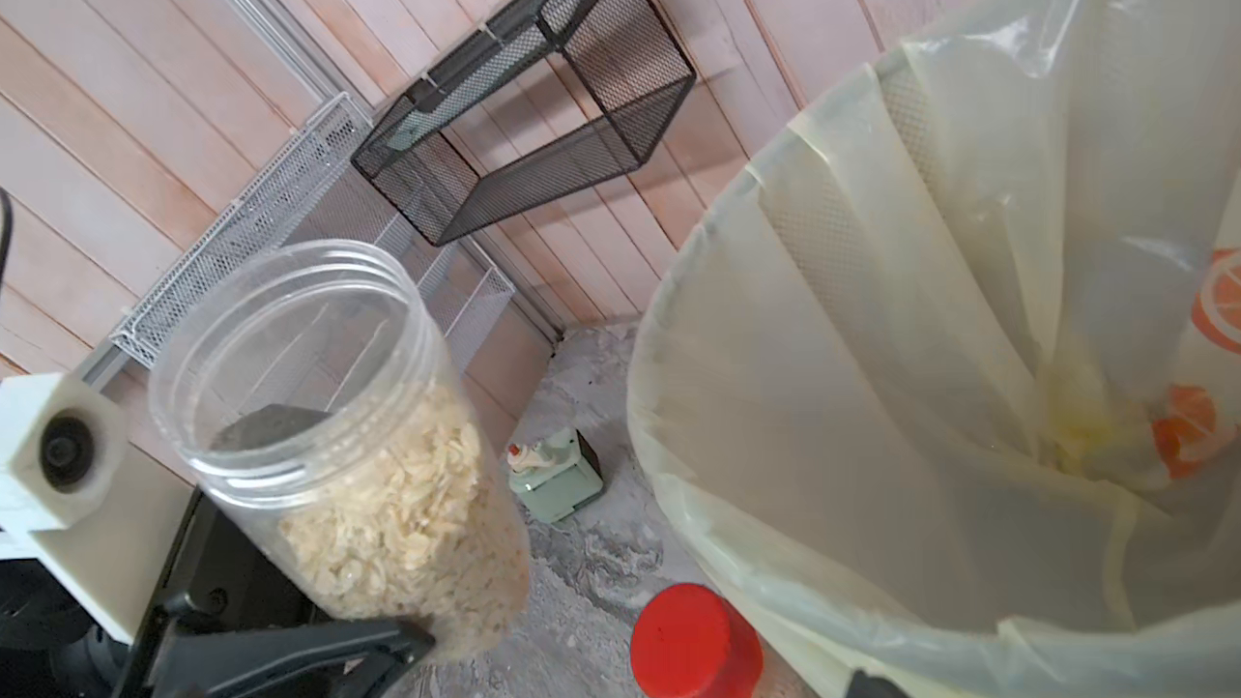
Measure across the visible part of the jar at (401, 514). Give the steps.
Physical size ≈ 12.7 cm
Edge pixels: (229, 277), (494, 642)
Size in the image = √((494 - 229)² + (642 - 277)²) = 451 px
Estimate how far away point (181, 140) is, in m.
0.713
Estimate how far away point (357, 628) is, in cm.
18.3
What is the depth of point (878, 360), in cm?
32.2
